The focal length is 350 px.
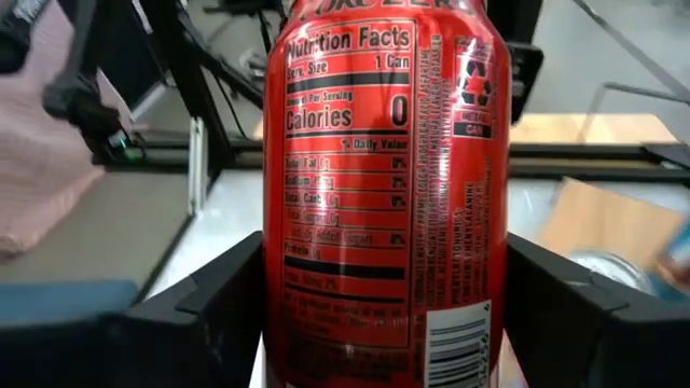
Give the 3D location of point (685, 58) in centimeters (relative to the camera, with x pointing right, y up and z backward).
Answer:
(235.2, 92.0, -237.3)

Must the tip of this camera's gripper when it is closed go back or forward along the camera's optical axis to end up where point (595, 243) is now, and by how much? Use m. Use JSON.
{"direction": "forward", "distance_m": 0.275}

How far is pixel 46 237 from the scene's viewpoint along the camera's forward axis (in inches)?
62.90

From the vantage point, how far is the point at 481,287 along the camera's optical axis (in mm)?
75

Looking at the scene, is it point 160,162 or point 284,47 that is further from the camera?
point 160,162

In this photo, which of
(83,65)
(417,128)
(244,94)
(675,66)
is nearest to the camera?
(417,128)

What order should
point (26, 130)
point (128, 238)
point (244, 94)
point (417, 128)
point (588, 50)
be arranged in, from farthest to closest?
point (588, 50), point (26, 130), point (128, 238), point (244, 94), point (417, 128)

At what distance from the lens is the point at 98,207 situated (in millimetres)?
1688

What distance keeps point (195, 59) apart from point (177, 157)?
22.2 centimetres

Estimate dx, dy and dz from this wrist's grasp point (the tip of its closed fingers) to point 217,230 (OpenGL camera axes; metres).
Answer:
(-0.199, -0.038, -0.411)

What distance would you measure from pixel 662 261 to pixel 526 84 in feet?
0.631

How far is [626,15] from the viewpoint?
2.994 meters

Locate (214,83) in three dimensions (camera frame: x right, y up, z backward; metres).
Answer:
(-0.207, 0.176, -0.556)

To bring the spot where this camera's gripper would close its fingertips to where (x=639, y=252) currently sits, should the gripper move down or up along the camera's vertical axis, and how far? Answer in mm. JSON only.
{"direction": "down", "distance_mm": 46}

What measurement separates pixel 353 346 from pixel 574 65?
3.037 m

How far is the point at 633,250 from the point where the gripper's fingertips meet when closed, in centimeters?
40.5

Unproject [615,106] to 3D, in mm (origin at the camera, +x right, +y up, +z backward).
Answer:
(1621, 516, -2048)

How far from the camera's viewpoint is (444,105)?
0.232ft

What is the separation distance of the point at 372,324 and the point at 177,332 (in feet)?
0.122

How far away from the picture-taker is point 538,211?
482 mm

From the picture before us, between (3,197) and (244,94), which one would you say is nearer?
(244,94)

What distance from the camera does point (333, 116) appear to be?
0.236 ft

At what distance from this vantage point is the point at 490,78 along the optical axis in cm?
7.6

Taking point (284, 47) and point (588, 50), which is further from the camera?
point (588, 50)

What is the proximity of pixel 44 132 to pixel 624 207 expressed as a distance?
2392mm

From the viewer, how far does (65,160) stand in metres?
1.890

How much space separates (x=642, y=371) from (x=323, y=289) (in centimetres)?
5.5
